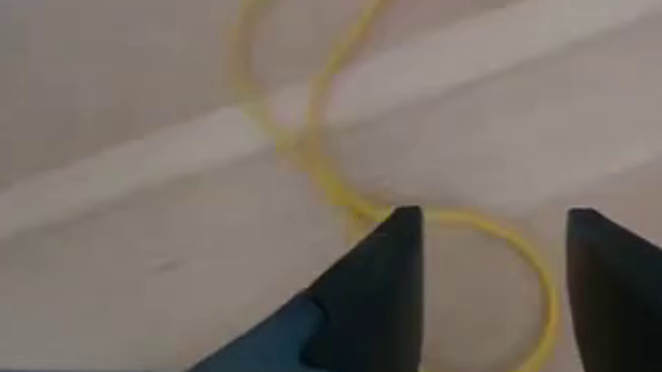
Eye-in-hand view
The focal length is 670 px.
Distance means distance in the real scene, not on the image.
line length the spot at pixel (116, 262) to the spot at pixel (418, 116):
7.1 cm
the spot at pixel (418, 116) depth:
14.7 cm
distance from camera to the spot at pixel (146, 46):
14.8 cm
shallower of the spot at pixel (116, 262) and the spot at pixel (395, 370):
The spot at pixel (395, 370)
the spot at pixel (605, 81) depth from viewpoint:
14.6 cm
3D dist the spot at pixel (395, 370) to the spot at pixel (235, 288):
7.2 cm
